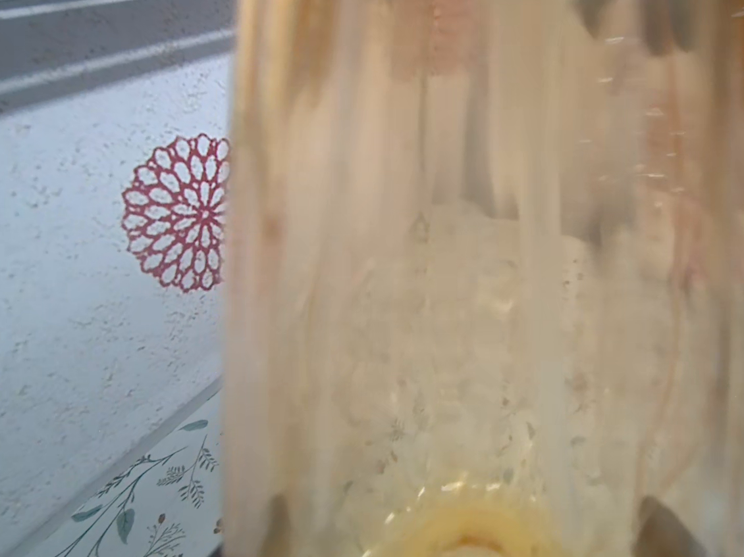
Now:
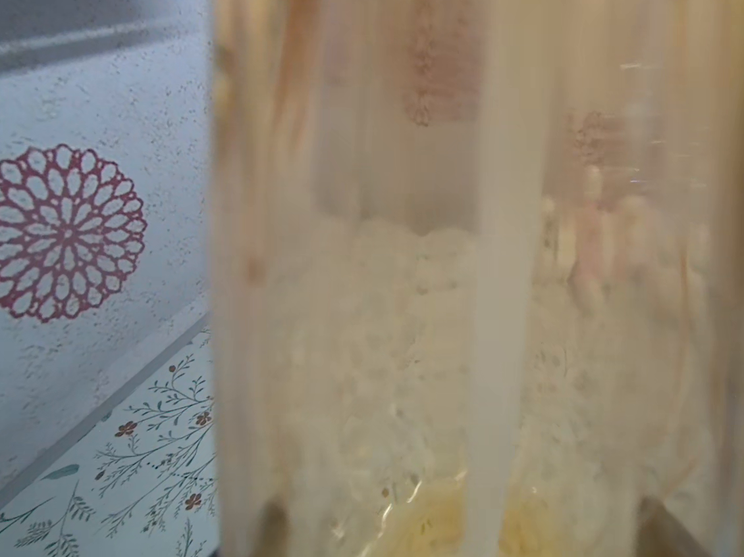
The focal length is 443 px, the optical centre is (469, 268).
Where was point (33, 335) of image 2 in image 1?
[177, 303]
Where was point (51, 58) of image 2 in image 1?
[195, 56]
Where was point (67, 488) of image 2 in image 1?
[198, 440]
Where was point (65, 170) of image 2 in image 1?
[204, 157]
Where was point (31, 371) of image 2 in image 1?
[175, 334]
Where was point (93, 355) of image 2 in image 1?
[223, 324]
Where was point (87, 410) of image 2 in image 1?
[218, 373]
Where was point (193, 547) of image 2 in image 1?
hidden
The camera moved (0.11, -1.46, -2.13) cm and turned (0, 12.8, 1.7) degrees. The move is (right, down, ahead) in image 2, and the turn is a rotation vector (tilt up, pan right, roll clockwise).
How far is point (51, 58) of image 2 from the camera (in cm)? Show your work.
In image 1: (195, 56)
Lens distortion: small, but non-square pixels can throw off triangulation
Estimated depth ≈ 39.5 cm
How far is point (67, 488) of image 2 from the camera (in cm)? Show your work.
In image 1: (198, 440)
Lens distortion: small, but non-square pixels can throw off triangulation
Estimated depth ≈ 41.3 cm
